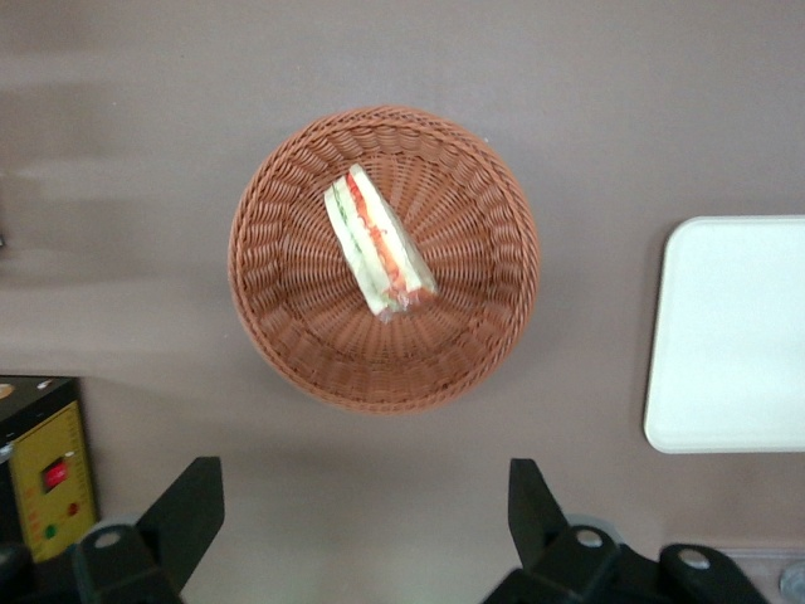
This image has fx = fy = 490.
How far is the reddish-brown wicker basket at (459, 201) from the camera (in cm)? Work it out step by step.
Actual size ≈ 29.0 cm
Edges: (275, 151), (493, 369)
Size in the image = √((493 - 275)² + (369 - 151)²) = 308 px
Distance from the camera = focal length × actual size / size in the image = 490 × 29.0 / 308 = 46.1 cm
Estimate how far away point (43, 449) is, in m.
0.488
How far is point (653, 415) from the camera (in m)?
0.554
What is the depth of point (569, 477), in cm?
57.8
